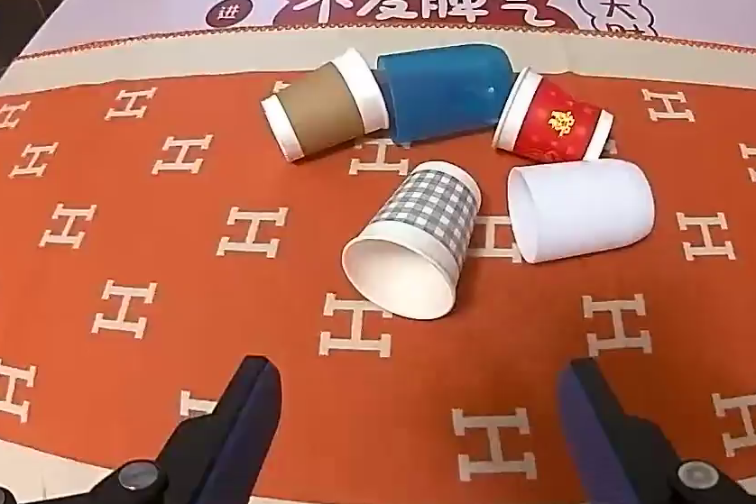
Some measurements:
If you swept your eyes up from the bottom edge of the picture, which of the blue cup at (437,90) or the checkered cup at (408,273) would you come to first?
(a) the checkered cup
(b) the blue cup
a
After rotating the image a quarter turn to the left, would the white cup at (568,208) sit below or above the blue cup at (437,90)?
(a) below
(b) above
b
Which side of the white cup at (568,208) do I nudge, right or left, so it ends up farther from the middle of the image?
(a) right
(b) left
b
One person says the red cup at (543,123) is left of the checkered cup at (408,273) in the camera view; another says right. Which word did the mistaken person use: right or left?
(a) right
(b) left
b
